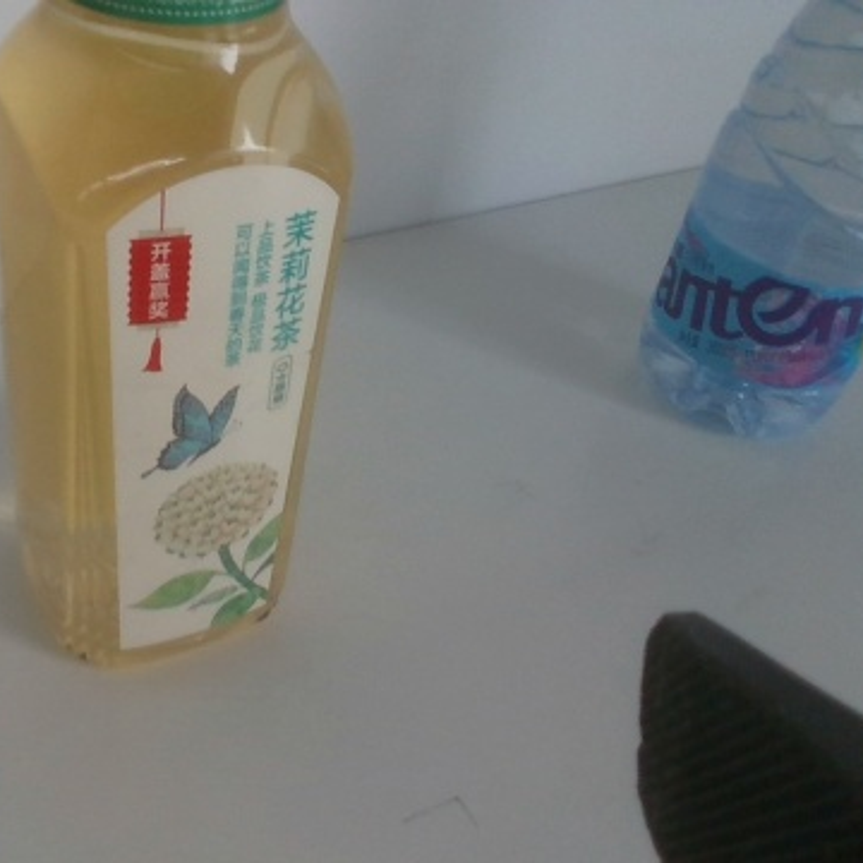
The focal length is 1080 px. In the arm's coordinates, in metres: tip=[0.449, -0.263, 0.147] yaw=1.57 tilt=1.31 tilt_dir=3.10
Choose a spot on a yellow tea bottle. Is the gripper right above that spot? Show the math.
Yellow tea bottle: at (164, 336)
Going straight down, the gripper lands: below the image
Gap right in the image: about -0.024 m
Gap up in the image: about 0.083 m
Image right, in the arm's axes = (cos(yaw), sin(yaw)) = (cos(1.57), sin(1.57)) = (0.001, 1.000)
Image up, in the arm's axes = (-sin(yaw), cos(yaw)) = (-1.000, 0.001)
Move = gap right * image right + gap up * image up = -0.024 * (0.001, 1.000) + 0.083 * (-1.000, 0.001) = (-0.083, -0.024) m
New position = tip + move = (0.449, -0.263) + (-0.083, -0.024) = (0.366, -0.287) m
Distance to move = sqrt((-0.083)^2 + (-0.024)^2) = 0.086 m
Lined up (within 0.02 m)? 0.086 >= 0.02, so no
